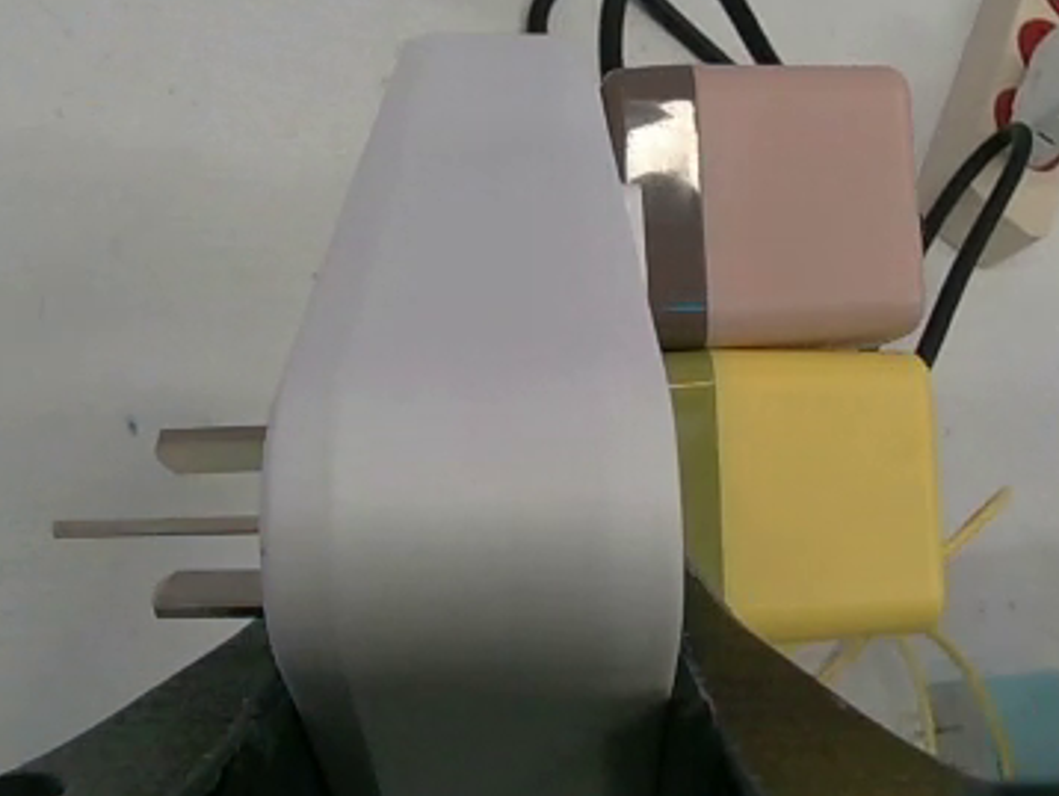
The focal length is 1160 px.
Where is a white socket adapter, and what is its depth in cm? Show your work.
Location: (486, 522)
Edge pixels: (261, 528), (678, 528)
Size in pixels = 678 - 261 = 417 px
Real size ≈ 3.0 cm
Distance from the camera = focal length × real size / size in pixels = 1160 × 3.0 / 417 = 8.3 cm
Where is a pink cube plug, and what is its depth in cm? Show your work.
Location: (782, 211)
Edge pixels: (764, 66), (764, 347)
Size in pixels = 347 - 66 = 281 px
Real size ≈ 4.0 cm
Distance from the camera = focal length × real size / size in pixels = 1160 × 4.0 / 281 = 16.5 cm
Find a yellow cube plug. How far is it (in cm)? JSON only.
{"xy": [809, 492], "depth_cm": 15.5}
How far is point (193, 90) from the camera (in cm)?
33.3
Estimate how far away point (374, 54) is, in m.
0.36
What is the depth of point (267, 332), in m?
0.32
